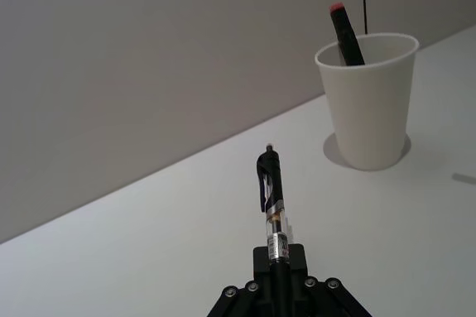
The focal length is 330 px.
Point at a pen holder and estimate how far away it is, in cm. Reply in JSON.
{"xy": [368, 95], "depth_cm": 26.6}
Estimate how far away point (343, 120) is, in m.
0.295
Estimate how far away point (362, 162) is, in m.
0.315
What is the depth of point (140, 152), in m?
0.378
